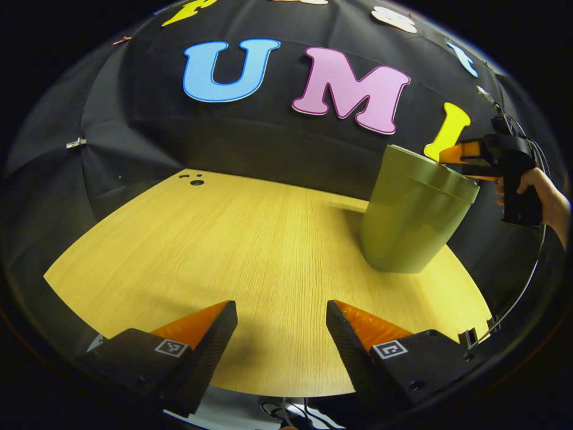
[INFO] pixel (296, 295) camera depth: 319 millimeters
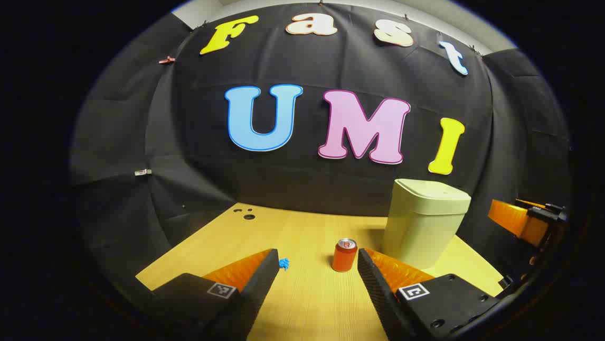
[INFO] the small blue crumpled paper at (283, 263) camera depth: 449 millimeters
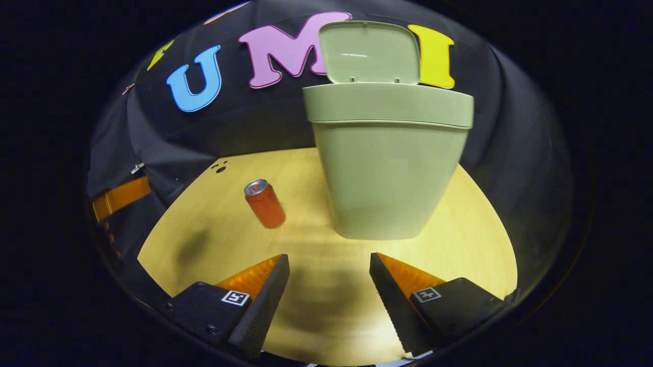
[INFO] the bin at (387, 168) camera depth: 178 millimeters
